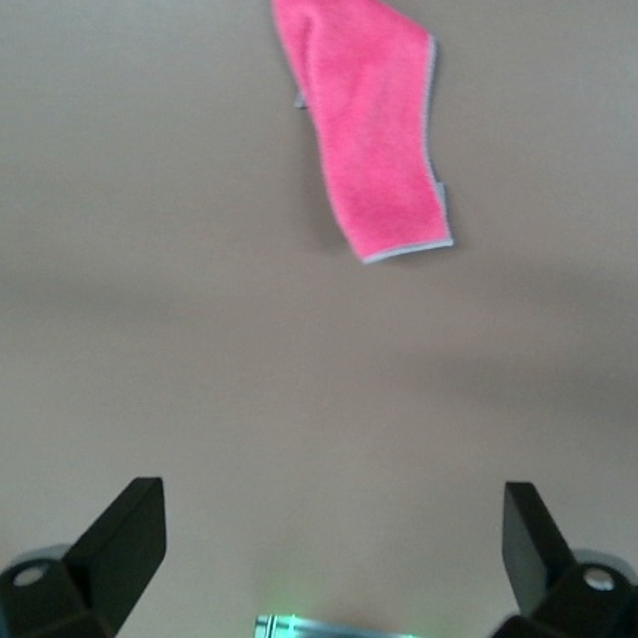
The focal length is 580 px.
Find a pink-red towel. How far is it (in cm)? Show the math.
Pixel: (359, 57)
Edge pixels: (315, 124), (429, 89)
Apparent size = sqrt((429 - 315)^2 + (124 - 89)^2) = 119 px
Actual size ≈ 9.5 cm
Depth = focal length * actual size / apparent size = 580 * 9.5 / 119 = 46.3 cm
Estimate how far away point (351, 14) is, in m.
0.43
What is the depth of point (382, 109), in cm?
45.1
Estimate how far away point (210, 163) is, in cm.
48.4
